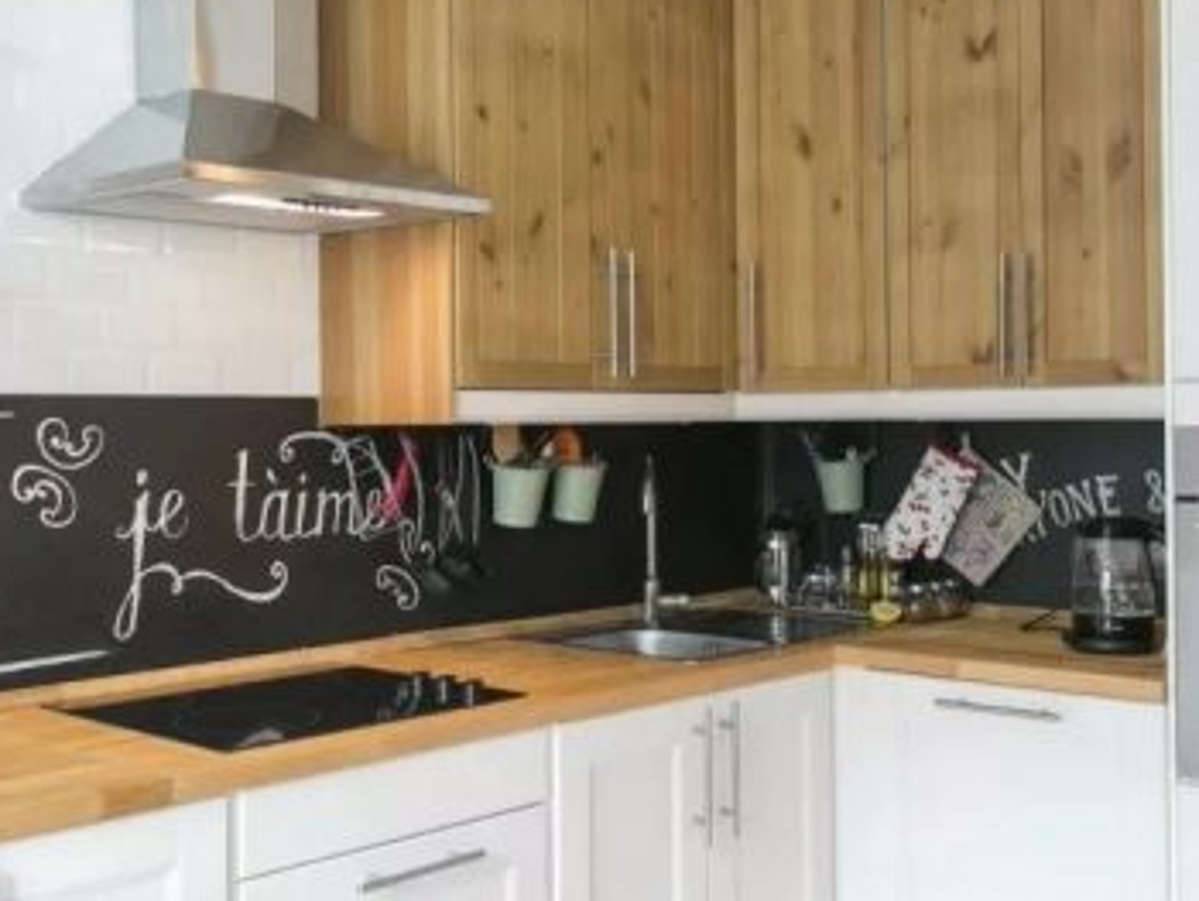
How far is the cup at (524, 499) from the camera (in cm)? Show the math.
Edges: (520, 462), (520, 529)
Physical size ≈ 13.7 cm
Size in pixels = 529 - 462 = 67 px
Focal length ≈ 1510 px
Depth = focal length * physical size / size in pixels = 1510 * 13.7 / 67 = 308.8 cm
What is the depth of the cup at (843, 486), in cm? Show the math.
Edges: (848, 449), (848, 515)
Physical size ≈ 15.8 cm
Size in pixels = 515 - 449 = 66 px
Depth = focal length * physical size / size in pixels = 1510 * 15.8 / 66 = 361.5 cm
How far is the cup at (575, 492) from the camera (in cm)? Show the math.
Edges: (578, 461), (578, 525)
Physical size ≈ 13.5 cm
Size in pixels = 525 - 461 = 64 px
Depth = focal length * physical size / size in pixels = 1510 * 13.5 / 64 = 318.5 cm
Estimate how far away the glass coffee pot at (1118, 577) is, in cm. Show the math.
Edges: (1112, 515), (1112, 655)
Physical size ≈ 27.0 cm
Size in pixels = 655 - 515 = 140 px
Depth = focal length * physical size / size in pixels = 1510 * 27.0 / 140 = 291.2 cm
